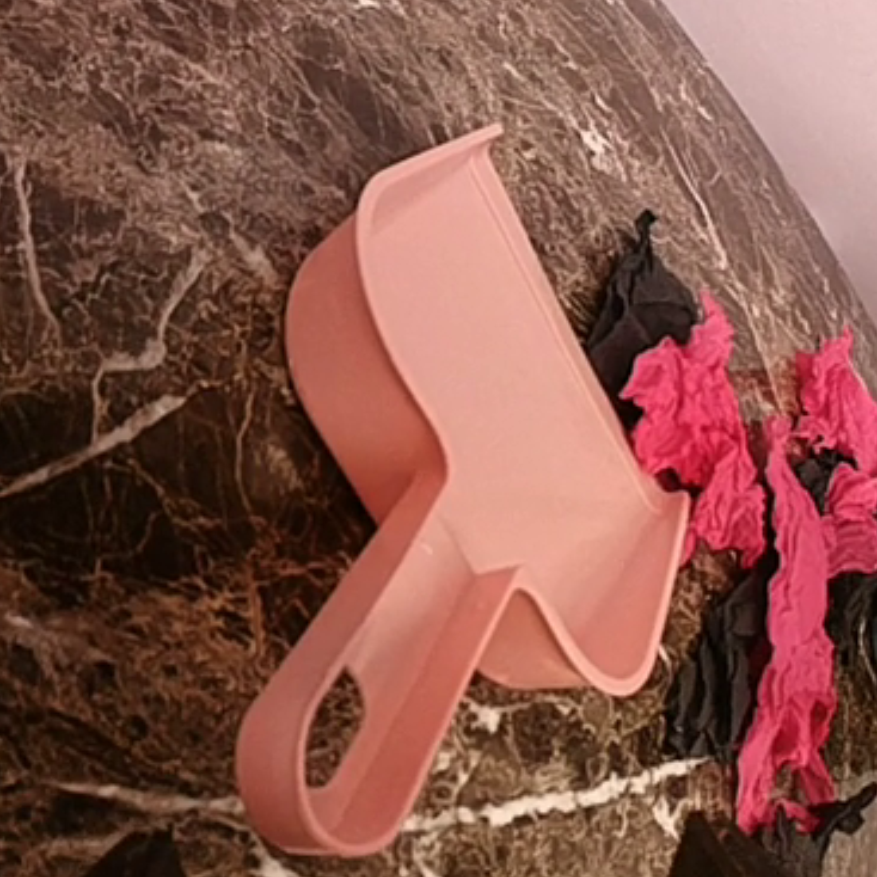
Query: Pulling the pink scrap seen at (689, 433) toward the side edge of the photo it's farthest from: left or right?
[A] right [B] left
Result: [B] left
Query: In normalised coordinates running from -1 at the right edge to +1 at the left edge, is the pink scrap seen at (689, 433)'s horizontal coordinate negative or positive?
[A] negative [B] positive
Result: [A] negative
